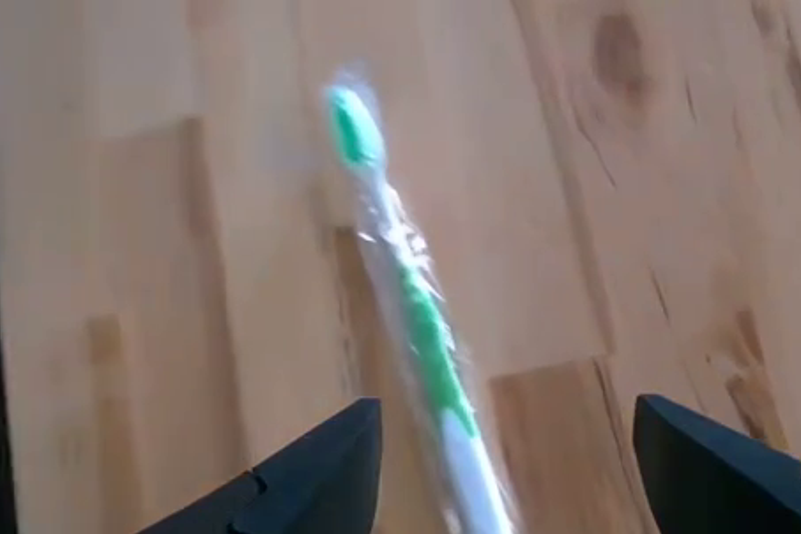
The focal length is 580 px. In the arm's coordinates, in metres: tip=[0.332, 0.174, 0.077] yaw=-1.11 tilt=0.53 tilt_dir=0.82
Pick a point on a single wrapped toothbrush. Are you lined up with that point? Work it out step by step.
Single wrapped toothbrush: pixel (427, 361)
Spot straight below the gripper: (548, 407)
Error right in the picture ≈ -0.040 m
Error up in the picture ≈ 0.016 m
Picture right, in the arm's axes = (cos(yaw), sin(yaw)) = (cos(-1.11), sin(-1.11)) = (0.445, -0.896)
Picture up, in the arm's axes = (-sin(yaw), cos(yaw)) = (0.896, 0.445)
Move = error right × picture right + error up × picture up = -0.040 × (0.445, -0.896) + 0.016 × (0.896, 0.445) = (-0.003, 0.043) m
Goal = tip + move = (0.332, 0.174) + (-0.003, 0.043) = (0.329, 0.217) m
Length of the move = √((-0.003)² + 0.043²) = 0.043 m
Lined up (within 0.02 m)? 0.043 ≥ 0.02, so no
